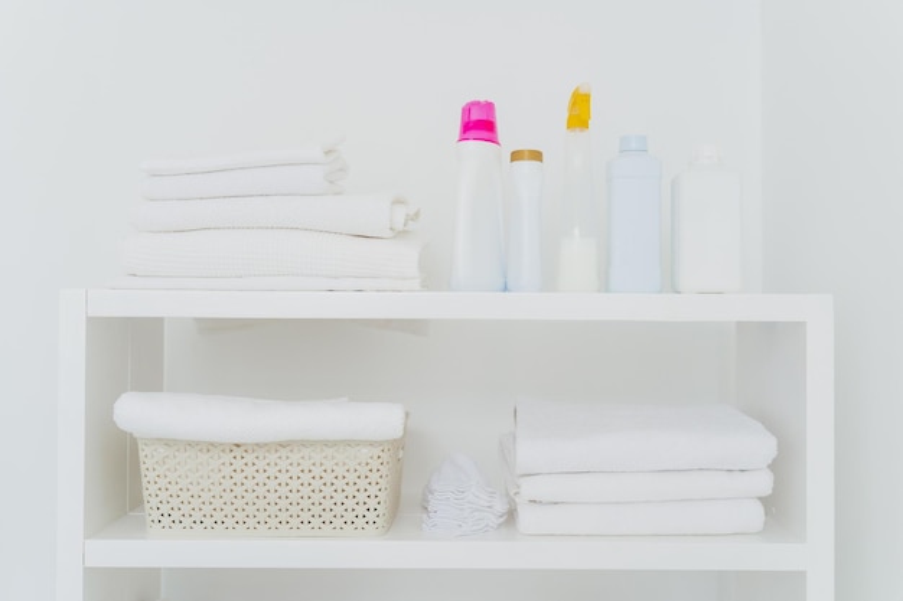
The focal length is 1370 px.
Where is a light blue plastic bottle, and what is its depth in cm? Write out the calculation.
Position in the image: (635, 219)
Edges: (633, 136), (635, 291)
Span in the image = √((635 - 633)² + (291 - 136)²) = 155 px
Real span ≈ 21.5 cm
Distance from the camera = focal length × real span / span in the image = 1370 × 21.5 / 155 = 190.0 cm
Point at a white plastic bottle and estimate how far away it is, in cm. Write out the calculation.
Position in the image: (579, 203)
Edges: (579, 291), (582, 84)
Span in the image = √((582 - 579)² + (291 - 84)²) = 207 px
Real span ≈ 29.0 cm
Distance from the camera = focal length × real span / span in the image = 1370 × 29.0 / 207 = 191.9 cm
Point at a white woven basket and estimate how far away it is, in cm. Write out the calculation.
Position in the image: (273, 487)
Edges: (143, 487), (400, 487)
Span in the image = 400 - 143 = 257 px
Real span ≈ 34.7 cm
Distance from the camera = focal length × real span / span in the image = 1370 × 34.7 / 257 = 185.0 cm
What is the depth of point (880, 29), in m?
1.844
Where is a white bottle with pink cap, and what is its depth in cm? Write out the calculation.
Position in the image: (479, 203)
Edges: (478, 290), (479, 101)
Span in the image = √((479 - 478)² + (290 - 101)²) = 189 px
Real span ≈ 26.3 cm
Distance from the camera = focal length × real span / span in the image = 1370 × 26.3 / 189 = 190.6 cm
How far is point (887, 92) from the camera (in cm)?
182.3
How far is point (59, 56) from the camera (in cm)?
222.8
